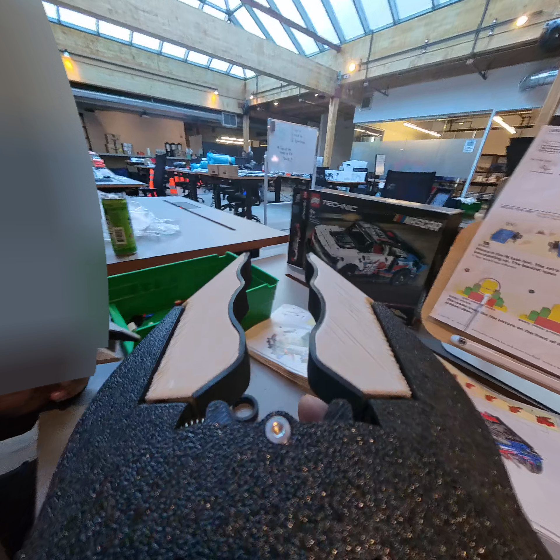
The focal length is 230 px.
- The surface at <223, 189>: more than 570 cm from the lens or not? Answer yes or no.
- no
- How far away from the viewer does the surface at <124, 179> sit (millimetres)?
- 2840 mm from the camera.
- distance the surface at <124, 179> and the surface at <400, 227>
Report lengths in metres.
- Around 3.349 m.
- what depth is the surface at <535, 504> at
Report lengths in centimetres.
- Somewhere near 26.4 cm.
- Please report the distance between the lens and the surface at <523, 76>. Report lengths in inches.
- Close to 179.7 in.
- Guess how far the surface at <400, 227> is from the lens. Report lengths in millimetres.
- That's 514 mm.
